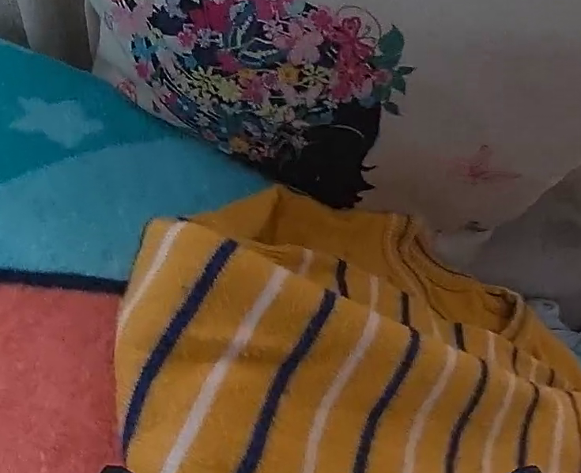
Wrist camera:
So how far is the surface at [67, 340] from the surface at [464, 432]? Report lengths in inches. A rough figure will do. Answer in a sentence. I'd say 7 in.
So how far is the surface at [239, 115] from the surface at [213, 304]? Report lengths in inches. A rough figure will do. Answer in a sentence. I'd say 6 in.
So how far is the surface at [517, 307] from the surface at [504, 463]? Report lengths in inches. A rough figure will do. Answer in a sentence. I'd say 7 in.
